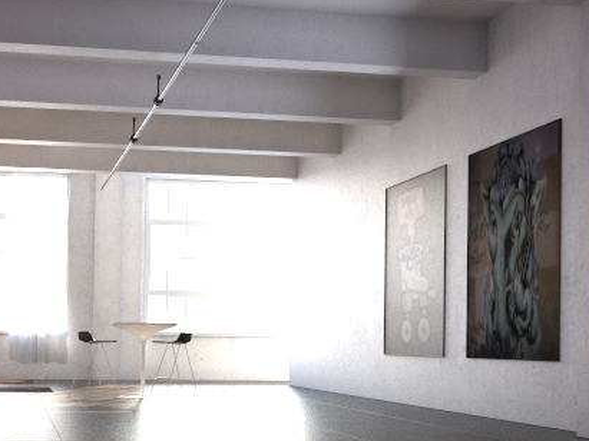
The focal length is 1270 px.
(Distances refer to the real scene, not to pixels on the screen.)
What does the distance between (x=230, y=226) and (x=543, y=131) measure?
1312 centimetres

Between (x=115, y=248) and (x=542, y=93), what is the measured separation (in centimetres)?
1296

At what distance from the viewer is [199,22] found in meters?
12.3

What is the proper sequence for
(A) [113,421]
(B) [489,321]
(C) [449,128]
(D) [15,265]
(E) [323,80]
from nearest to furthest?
(A) [113,421] < (B) [489,321] < (C) [449,128] < (E) [323,80] < (D) [15,265]

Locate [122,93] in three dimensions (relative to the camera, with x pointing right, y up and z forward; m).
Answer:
(-2.02, 1.48, 15.06)

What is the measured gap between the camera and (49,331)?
2282cm

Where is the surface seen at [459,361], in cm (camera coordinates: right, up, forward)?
(174, -149, 1336)

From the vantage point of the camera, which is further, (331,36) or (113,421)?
(331,36)

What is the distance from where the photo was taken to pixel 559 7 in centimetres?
1129

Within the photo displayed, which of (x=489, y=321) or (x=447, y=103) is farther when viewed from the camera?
(x=447, y=103)

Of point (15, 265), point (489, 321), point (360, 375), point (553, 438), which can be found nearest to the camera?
point (553, 438)

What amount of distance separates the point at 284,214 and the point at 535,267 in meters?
13.1

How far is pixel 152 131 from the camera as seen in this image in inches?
709

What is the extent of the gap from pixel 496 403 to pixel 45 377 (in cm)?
1242

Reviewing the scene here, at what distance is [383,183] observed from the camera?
1638cm

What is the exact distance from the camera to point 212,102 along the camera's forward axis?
15280mm

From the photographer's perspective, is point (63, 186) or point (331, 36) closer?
point (331, 36)

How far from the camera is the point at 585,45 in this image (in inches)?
403

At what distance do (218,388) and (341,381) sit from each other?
2.25 metres

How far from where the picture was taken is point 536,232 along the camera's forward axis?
11.5 meters

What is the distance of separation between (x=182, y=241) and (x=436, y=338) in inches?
414

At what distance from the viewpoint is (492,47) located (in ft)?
42.1

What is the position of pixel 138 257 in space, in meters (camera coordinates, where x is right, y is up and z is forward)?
(-2.88, -0.68, 23.39)
